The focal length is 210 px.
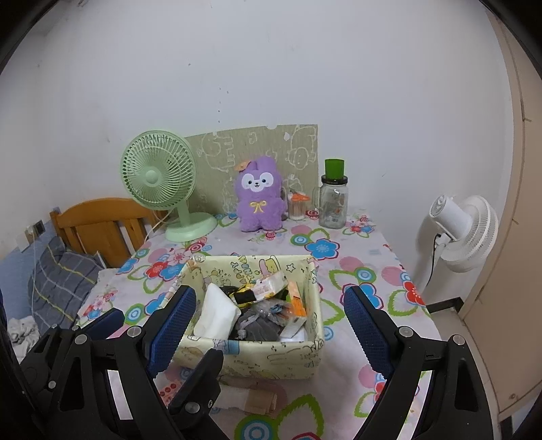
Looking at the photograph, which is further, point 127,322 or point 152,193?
point 152,193

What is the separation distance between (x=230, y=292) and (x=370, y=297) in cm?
24.5

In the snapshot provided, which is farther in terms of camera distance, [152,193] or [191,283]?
[152,193]

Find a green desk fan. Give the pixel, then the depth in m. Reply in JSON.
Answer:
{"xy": [159, 179], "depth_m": 0.439}

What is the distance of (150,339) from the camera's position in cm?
6.4

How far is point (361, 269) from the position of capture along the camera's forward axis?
40.3 centimetres

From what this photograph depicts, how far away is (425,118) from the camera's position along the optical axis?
49.3 cm

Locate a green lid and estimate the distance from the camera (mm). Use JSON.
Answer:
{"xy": [334, 169], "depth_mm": 493}

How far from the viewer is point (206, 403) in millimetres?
73

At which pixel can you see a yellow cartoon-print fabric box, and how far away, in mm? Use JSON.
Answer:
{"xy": [271, 359], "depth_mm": 184}

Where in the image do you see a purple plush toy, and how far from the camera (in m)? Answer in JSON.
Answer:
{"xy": [259, 199], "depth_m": 0.561}

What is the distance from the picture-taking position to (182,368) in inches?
9.39

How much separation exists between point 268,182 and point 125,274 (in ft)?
1.527

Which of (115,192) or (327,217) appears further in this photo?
(115,192)

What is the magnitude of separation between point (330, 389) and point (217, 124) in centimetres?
69.9

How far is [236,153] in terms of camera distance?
2.046 feet

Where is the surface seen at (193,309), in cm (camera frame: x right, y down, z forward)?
(-4.3, 4.4, 10.7)

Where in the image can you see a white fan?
[464, 233]

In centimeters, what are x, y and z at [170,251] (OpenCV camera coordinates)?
(-27.0, 5.4, 52.5)

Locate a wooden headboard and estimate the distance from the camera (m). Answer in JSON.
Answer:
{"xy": [102, 223], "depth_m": 0.748}

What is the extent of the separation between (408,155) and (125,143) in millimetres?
1035

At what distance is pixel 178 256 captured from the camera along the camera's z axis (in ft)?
1.655

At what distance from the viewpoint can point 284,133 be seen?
585mm
